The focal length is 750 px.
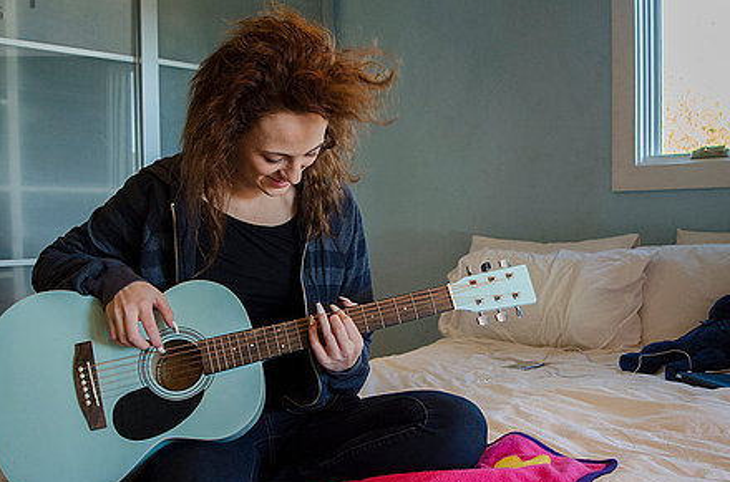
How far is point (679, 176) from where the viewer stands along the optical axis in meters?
2.39

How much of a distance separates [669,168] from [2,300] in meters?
2.22

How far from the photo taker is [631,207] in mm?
2518

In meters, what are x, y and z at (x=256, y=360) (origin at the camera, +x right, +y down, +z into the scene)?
(-0.17, 0.19, 1.20)

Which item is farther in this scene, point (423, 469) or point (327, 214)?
point (327, 214)

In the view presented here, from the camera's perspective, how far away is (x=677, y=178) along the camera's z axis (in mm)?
2394

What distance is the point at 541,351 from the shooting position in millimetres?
2147

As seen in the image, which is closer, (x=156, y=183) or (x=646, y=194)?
(x=156, y=183)

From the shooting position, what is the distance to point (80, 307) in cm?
117

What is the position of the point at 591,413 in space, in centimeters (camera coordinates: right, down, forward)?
(45, 34, 147)

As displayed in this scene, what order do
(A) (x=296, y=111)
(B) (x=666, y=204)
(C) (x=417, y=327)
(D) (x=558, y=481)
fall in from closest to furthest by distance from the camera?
(D) (x=558, y=481), (A) (x=296, y=111), (B) (x=666, y=204), (C) (x=417, y=327)

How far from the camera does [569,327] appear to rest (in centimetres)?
218

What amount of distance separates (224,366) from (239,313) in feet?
0.32

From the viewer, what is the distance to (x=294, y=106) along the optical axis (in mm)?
1285

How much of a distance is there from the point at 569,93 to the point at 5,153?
1.92 metres

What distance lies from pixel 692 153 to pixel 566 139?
0.43 meters

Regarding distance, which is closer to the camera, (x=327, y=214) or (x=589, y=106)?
(x=327, y=214)

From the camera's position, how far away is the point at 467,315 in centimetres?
246

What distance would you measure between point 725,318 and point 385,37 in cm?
194

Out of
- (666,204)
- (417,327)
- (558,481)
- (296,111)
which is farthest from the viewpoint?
(417,327)

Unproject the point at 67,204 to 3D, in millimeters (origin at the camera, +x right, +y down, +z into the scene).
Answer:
(-1034, -126, 2643)

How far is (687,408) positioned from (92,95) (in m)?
2.20

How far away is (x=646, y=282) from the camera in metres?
2.19
